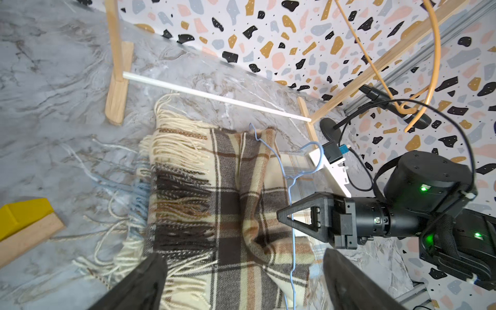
Looking down the gripper's axis, the fingertips are behind the wooden block near (40, 230) by 0.108 m.
To line up with the wooden block near (40, 230), the gripper must shift left.
